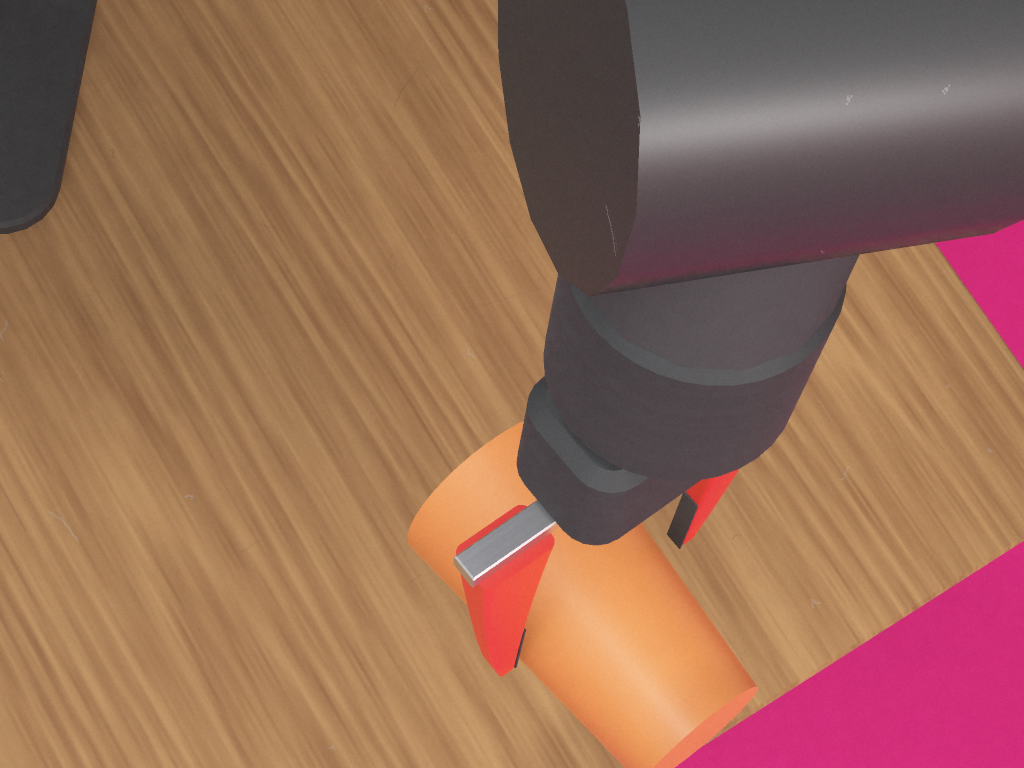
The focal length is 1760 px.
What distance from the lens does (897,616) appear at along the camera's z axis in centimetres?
76.3

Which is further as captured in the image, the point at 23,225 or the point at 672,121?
the point at 23,225

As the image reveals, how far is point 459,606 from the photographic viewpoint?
28.58 inches

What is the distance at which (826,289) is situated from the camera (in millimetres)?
367

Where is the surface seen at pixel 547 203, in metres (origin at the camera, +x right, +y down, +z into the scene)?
(0.007, -0.036, 0.347)

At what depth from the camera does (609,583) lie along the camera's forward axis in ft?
1.855

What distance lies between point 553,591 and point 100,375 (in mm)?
256

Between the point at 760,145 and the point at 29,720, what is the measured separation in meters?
0.472

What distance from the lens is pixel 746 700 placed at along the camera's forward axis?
22.91 inches

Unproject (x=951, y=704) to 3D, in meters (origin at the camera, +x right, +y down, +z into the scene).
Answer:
(0.357, 0.261, 1.433)

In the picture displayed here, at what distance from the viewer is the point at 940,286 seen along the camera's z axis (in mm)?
825

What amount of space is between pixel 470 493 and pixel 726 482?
83mm

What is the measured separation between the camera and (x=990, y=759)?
4.667ft

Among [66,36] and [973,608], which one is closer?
[66,36]

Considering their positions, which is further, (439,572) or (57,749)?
(57,749)

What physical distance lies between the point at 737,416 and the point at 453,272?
1.275 ft

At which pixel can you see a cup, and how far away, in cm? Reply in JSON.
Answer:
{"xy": [599, 621], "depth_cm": 56.2}

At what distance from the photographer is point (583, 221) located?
327mm
